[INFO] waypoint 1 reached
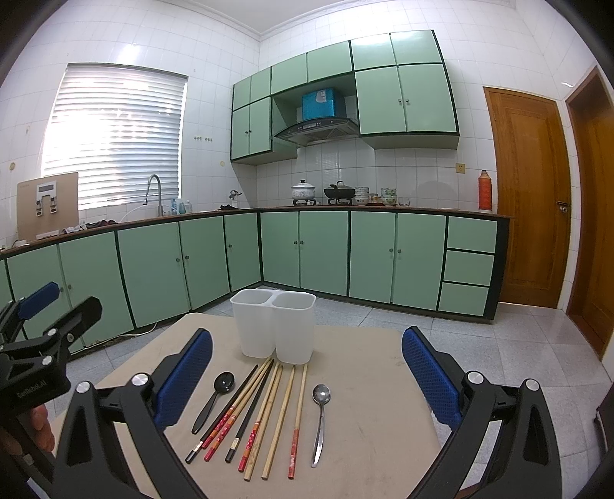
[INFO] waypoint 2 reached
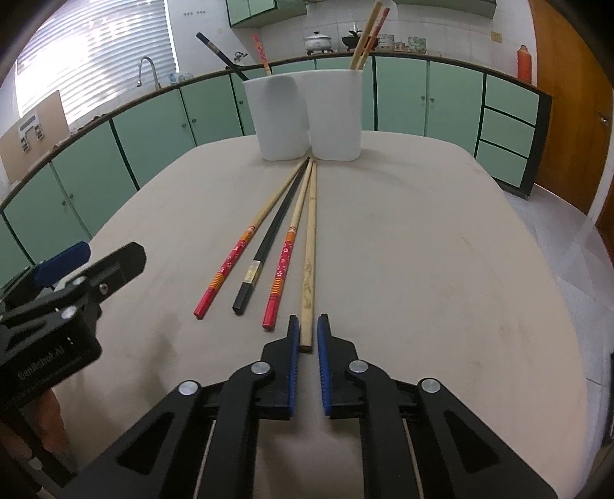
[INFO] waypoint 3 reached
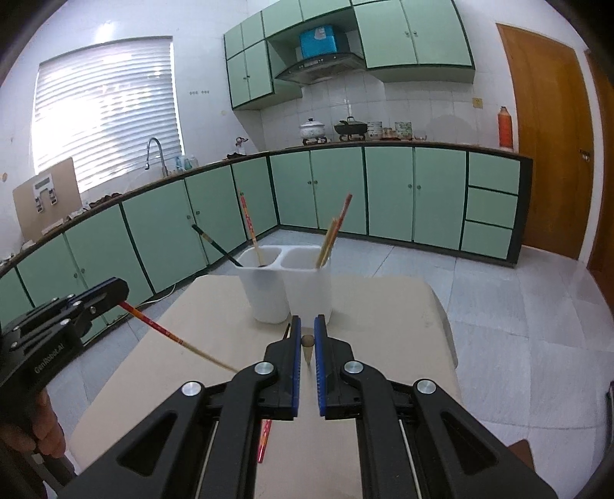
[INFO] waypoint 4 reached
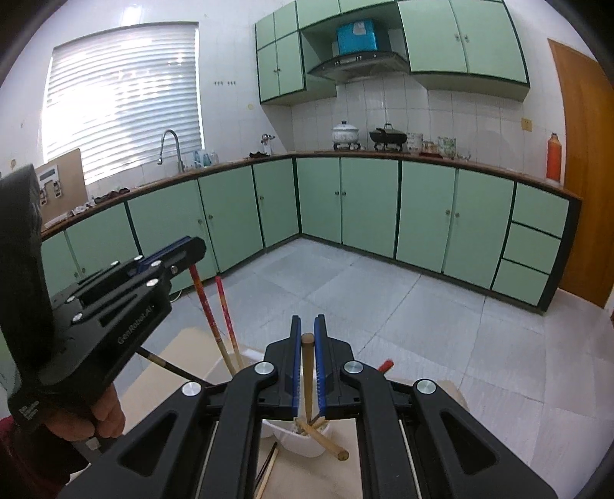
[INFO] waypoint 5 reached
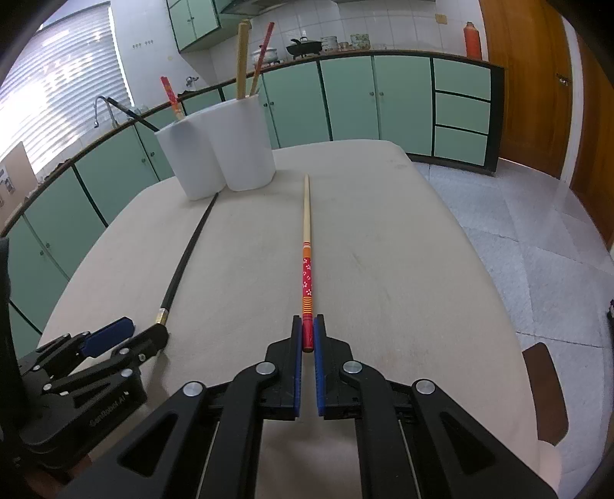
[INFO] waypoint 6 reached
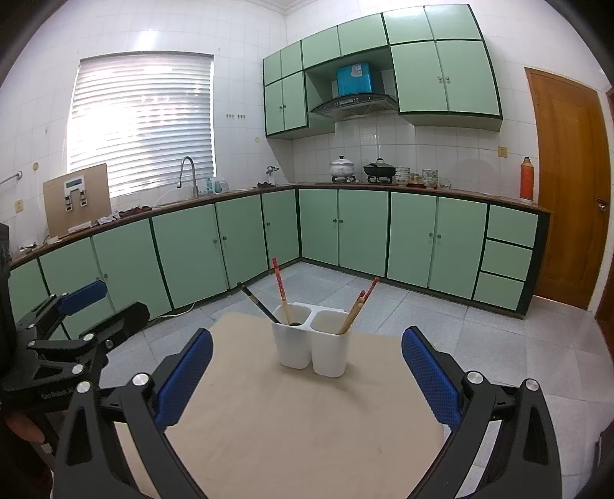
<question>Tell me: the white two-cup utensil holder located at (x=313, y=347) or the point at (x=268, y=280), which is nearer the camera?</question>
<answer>The white two-cup utensil holder located at (x=313, y=347)</answer>
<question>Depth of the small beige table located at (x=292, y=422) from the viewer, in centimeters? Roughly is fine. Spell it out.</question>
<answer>Thirty-three centimetres</answer>
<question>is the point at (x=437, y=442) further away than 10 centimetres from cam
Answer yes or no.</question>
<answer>Yes</answer>
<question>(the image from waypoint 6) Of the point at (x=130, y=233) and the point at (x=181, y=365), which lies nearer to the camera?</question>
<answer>The point at (x=181, y=365)</answer>
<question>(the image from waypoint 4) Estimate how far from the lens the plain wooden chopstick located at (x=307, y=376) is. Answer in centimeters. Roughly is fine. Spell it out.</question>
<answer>Thirteen centimetres</answer>
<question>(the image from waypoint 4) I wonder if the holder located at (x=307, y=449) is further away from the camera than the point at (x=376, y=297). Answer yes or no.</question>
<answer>No</answer>
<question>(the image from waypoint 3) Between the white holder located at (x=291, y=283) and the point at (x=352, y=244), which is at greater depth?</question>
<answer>The point at (x=352, y=244)</answer>
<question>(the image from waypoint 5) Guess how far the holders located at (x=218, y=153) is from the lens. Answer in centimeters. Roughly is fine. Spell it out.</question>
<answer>Twenty-six centimetres</answer>
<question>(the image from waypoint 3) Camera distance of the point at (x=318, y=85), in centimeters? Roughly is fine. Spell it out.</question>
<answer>One hundred ninety centimetres</answer>
